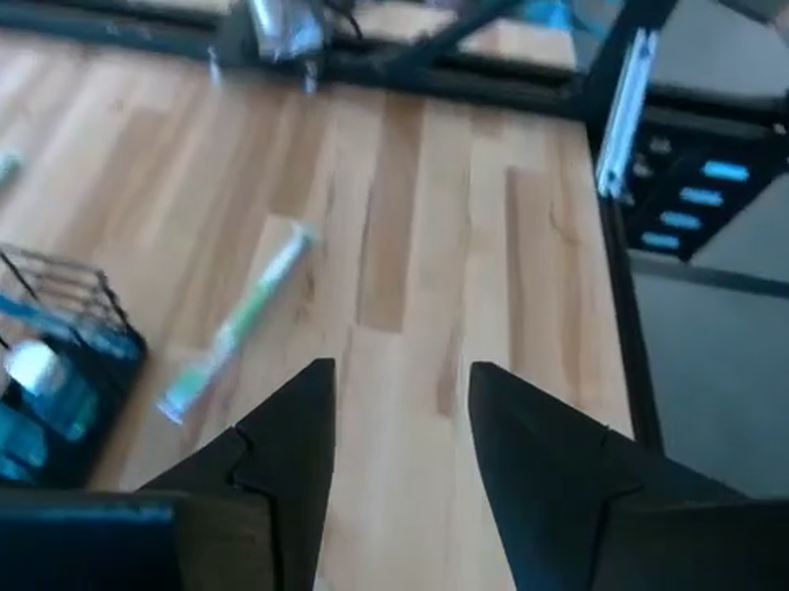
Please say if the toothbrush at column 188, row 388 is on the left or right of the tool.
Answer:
left
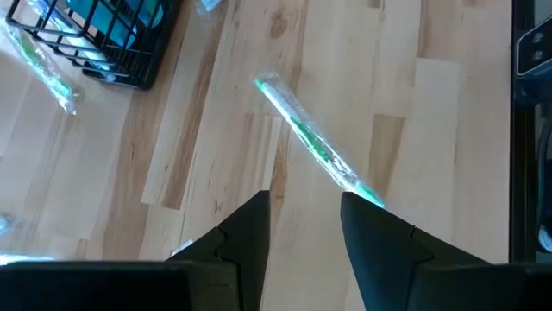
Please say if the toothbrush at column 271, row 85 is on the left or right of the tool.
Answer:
left
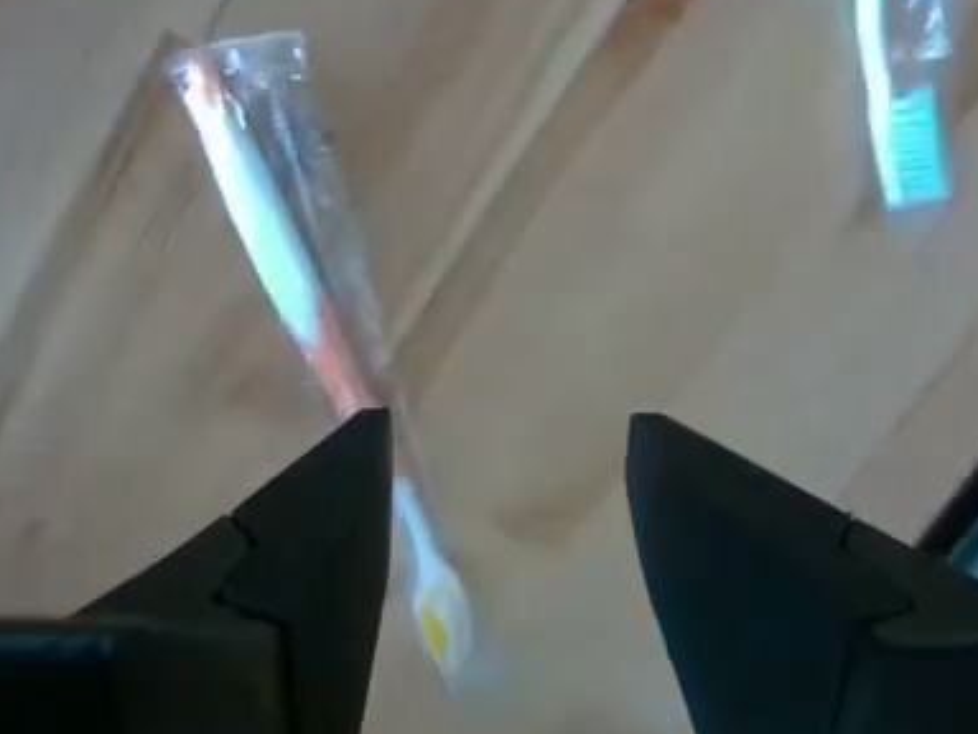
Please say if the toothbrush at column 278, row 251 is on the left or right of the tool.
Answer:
left
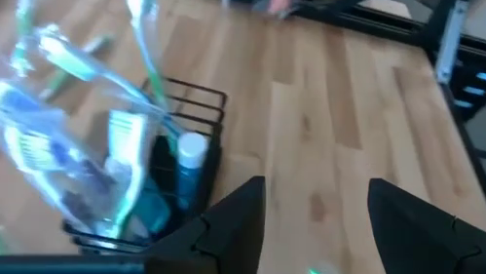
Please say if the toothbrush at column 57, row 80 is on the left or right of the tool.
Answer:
left
